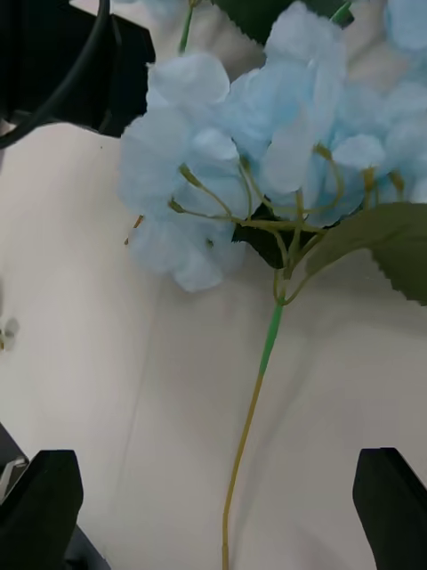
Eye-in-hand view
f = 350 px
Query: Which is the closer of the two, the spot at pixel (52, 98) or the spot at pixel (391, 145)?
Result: spot at pixel (391, 145)
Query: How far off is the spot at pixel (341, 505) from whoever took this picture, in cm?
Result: 18.6
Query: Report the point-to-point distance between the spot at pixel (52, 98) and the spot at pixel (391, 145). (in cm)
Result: 17.0
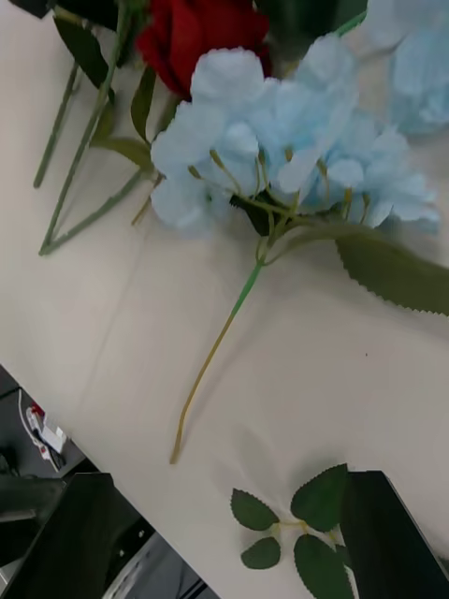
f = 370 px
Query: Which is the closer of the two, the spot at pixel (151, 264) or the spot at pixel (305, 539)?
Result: spot at pixel (305, 539)
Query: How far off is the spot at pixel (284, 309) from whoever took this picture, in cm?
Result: 27.4
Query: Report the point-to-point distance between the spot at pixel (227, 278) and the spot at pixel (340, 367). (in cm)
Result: 10.9
